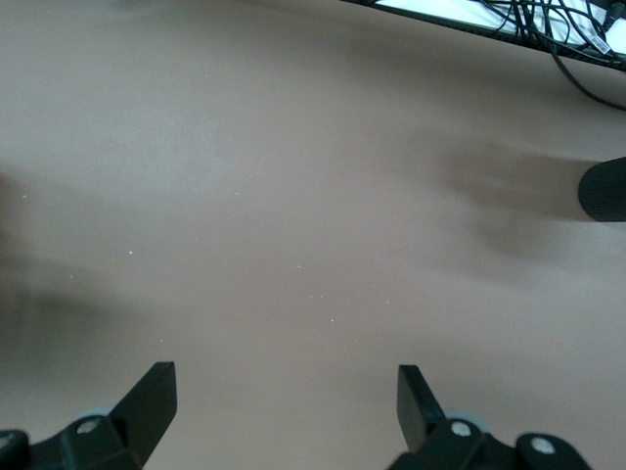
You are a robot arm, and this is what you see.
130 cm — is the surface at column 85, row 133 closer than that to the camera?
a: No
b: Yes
b
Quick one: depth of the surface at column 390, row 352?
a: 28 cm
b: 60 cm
b
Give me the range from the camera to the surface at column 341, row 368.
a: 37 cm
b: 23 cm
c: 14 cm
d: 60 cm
d
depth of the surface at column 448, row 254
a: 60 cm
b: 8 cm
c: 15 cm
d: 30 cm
a
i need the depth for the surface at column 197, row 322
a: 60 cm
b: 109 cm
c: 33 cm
a
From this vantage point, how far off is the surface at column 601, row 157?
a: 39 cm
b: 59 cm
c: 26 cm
b
